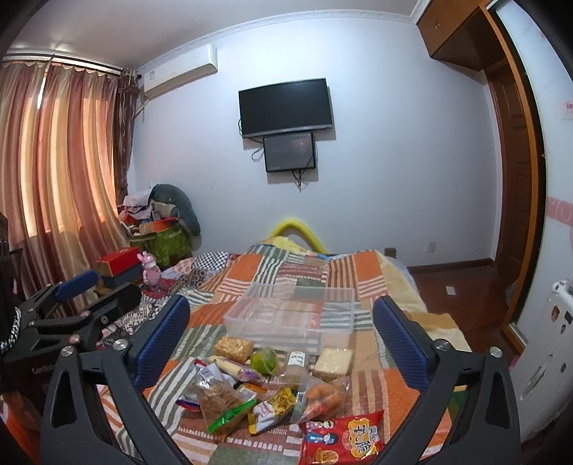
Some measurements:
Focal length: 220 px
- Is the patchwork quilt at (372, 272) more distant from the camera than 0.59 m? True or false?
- True.
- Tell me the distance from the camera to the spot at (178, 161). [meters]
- 1.84 m.
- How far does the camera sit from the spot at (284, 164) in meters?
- 1.61 m.
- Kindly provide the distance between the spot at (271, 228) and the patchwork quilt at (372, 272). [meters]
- 1.18 m.
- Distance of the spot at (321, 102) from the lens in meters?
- 1.43 m.
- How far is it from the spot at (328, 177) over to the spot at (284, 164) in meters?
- 0.36 m.
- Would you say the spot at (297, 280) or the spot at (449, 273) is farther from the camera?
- The spot at (449, 273).
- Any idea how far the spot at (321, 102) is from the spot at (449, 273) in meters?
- 1.84 m.
